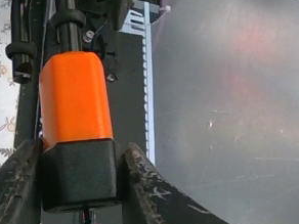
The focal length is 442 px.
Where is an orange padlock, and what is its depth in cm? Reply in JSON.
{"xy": [74, 108], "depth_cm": 11.7}
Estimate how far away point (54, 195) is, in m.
0.112
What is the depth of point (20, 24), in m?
0.152
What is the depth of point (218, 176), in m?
0.495
